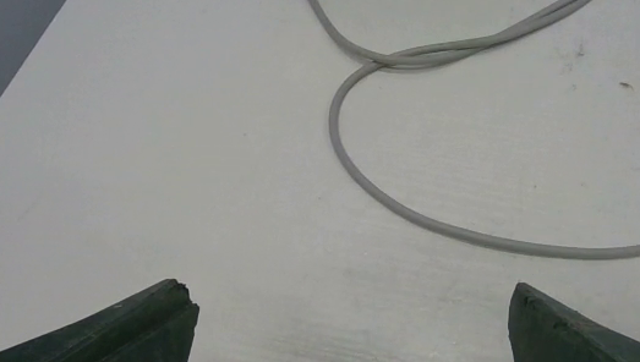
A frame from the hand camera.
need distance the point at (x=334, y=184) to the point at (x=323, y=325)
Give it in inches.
2.5
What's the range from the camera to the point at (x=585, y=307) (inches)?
7.3
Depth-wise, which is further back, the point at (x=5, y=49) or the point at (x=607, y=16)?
point at (x=5, y=49)
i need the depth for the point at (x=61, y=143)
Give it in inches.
10.8
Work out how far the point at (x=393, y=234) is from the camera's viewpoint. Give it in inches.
8.5
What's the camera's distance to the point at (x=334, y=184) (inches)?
9.2
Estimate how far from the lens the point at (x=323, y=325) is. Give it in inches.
7.9
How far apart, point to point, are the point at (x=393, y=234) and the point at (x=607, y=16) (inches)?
6.2
